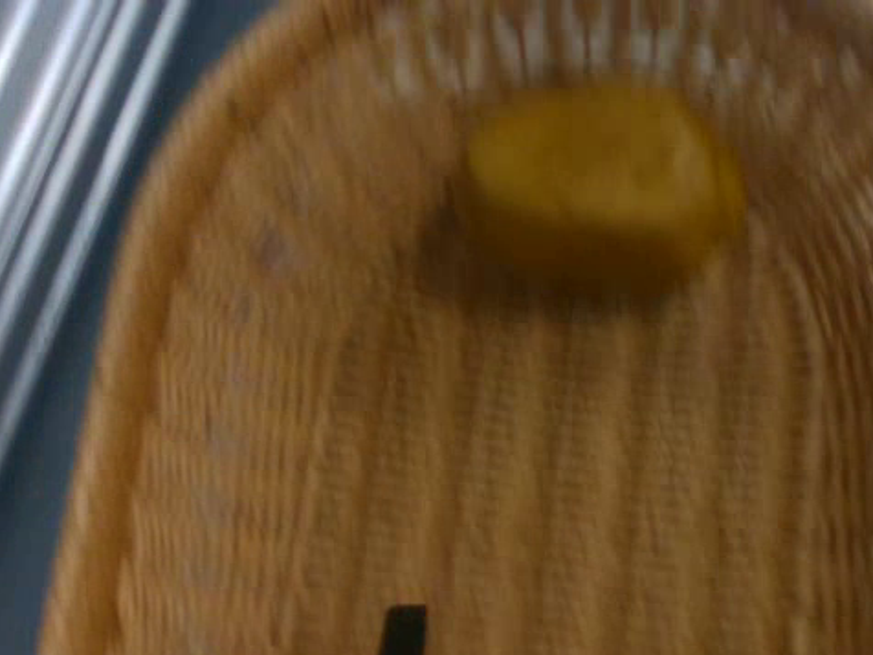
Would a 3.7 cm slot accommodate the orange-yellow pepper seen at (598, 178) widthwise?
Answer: no
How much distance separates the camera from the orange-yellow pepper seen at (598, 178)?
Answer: roughly 0.344 m
